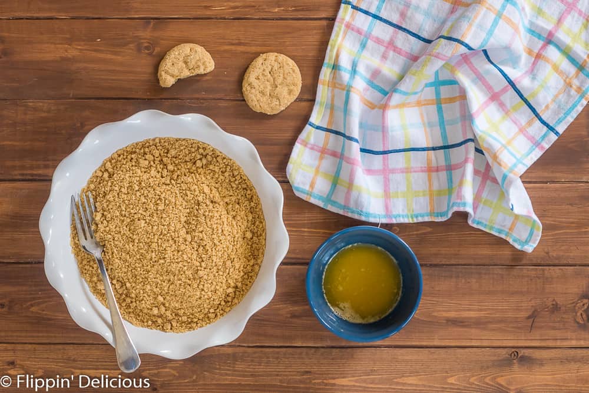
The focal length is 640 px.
For the whole round cookie at (271,83), the width is 63 mm.
The real width of the blue bowl at (406,290) is roughly 126 mm.
Side to side, the width of the white pie dish at (79,177) is about 268 mm.
Edge to edge, the melted butter at (362,283) spans 87 mm.
Seen from the camera, the whole round cookie at (271,83) lies at a depth of 707 mm.
At full length, the metal fork at (96,249) measures close to 195 mm.
